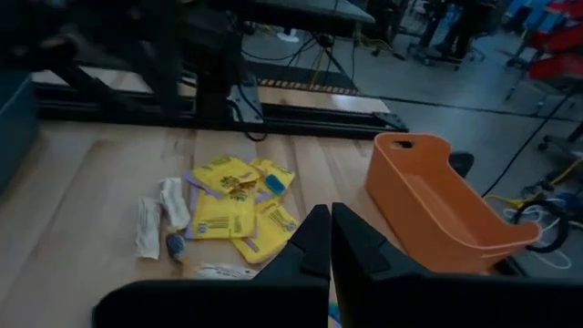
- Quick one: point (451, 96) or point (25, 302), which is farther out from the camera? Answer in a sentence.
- Point (451, 96) is farther.
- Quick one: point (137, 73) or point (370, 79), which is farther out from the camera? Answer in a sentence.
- Point (370, 79) is farther.
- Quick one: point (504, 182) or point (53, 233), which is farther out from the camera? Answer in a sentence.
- Point (504, 182) is farther.
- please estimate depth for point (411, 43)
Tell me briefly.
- About 4.63 m.
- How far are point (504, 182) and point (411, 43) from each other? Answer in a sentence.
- It's about 3.20 m.
